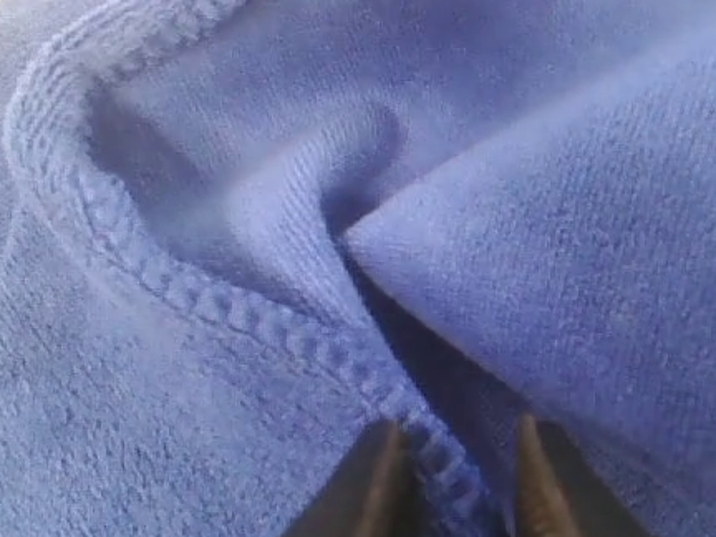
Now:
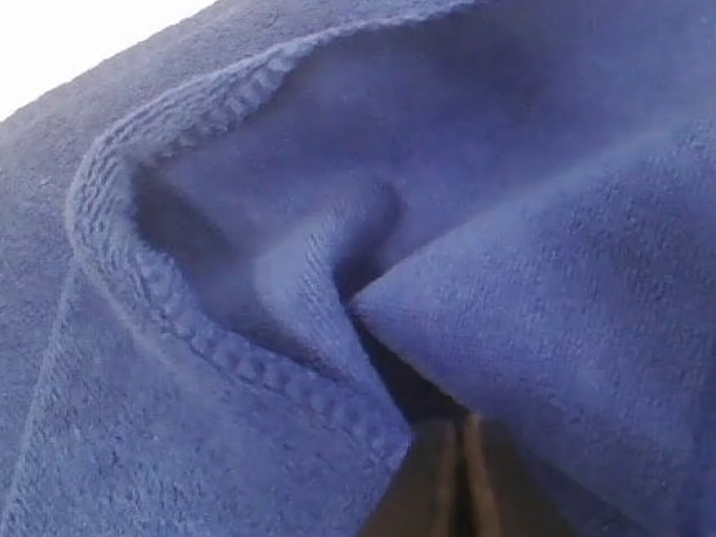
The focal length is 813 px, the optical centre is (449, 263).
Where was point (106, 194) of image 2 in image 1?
[51, 108]
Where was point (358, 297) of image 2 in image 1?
[351, 232]
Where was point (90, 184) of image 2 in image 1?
[32, 96]
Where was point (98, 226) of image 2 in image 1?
[38, 143]
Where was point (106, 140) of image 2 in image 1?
[54, 45]
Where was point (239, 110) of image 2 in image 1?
[211, 14]
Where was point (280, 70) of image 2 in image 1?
out of view
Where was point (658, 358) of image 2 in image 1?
[706, 301]
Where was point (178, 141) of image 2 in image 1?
[140, 52]
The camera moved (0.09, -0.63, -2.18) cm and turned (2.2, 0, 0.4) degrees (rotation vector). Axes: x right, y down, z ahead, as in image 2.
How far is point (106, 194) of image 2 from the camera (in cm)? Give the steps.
Same point in image 1: (51, 108)
Lens distortion: small
With the camera's turn undone = (51, 108) rotated by (-2.2, 0, -0.4) degrees = (53, 143)
Disparity in x = 53 - 106 = -53 px
Pixels from centre = 53 - 449 = -396 px
Depth = (focal length × move right - pixels from centre × move ahead) / disparity = (813 × 0.09 - (-396) × (-2.18)) / (-53) = (73.17 - 863.28) / (-53) = -790.11 / (-53) = 14.9 cm
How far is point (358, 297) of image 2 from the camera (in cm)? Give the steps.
Same point in image 1: (351, 232)
Lens distortion: small
With the camera's turn undone = (351, 232) rotated by (-2.2, 0, -0.4) degrees = (351, 264)
Disparity in y = 264 - 297 = -33 px
Pixels from centre = 264 - 263 = 1 px
Depth = (focal length × move down - pixels from centre × move ahead) / disparity = (813 × (-0.63) - 1 × (-2.18)) / (-33) = (-512.19 - (-2.18)) / (-33) = -510.01 / (-33) = 15.5 cm
